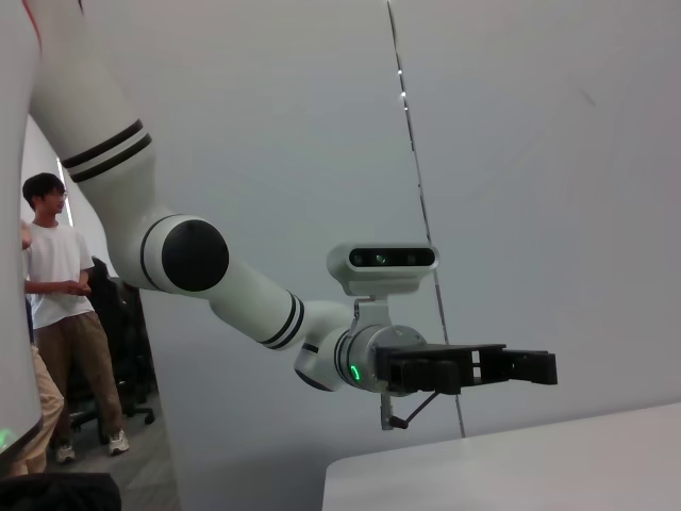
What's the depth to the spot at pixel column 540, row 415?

About 0.861 m.

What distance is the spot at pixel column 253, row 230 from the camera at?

About 0.840 m.

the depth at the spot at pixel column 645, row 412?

About 0.849 m.

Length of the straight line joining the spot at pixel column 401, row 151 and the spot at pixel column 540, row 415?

About 0.395 m.

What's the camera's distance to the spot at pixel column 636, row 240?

About 0.844 m.

